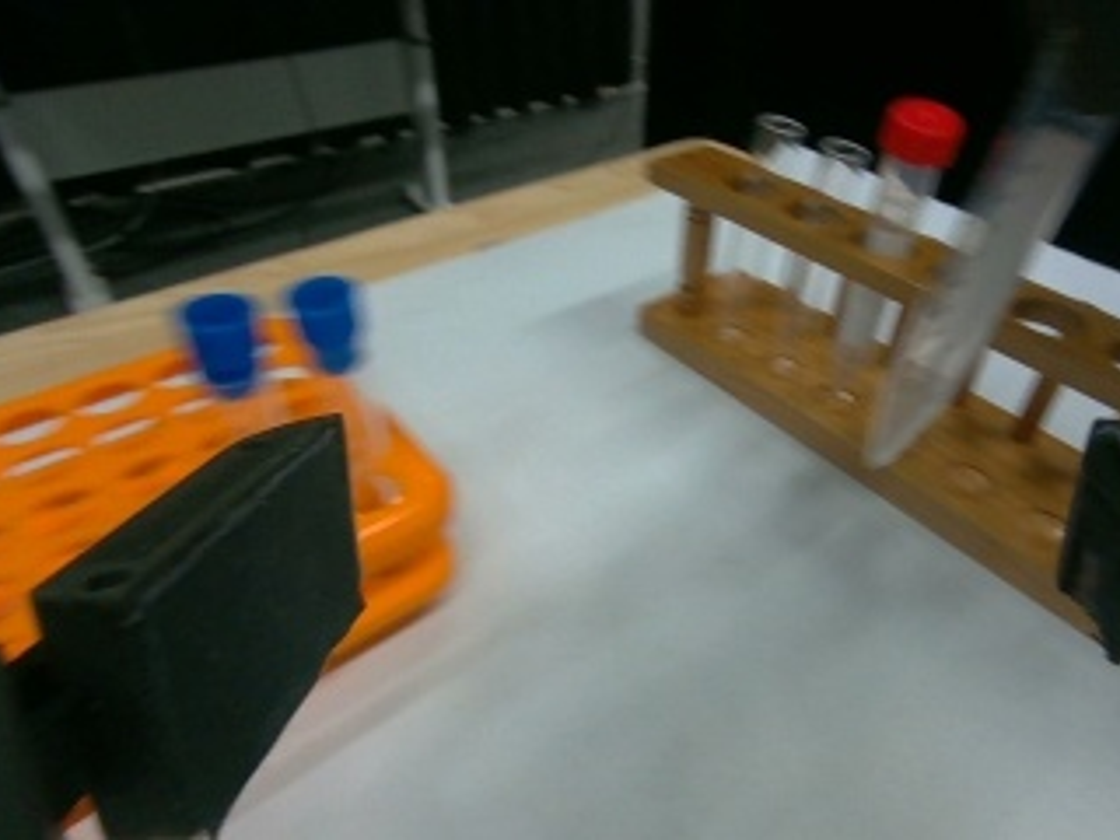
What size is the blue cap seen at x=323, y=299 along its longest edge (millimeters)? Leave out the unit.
22
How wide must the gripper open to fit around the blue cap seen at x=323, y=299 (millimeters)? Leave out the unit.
13
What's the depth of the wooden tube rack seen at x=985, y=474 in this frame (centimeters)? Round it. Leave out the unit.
28
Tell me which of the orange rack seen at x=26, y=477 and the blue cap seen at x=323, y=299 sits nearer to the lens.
blue cap
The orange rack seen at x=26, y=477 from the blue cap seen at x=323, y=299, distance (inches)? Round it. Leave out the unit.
5
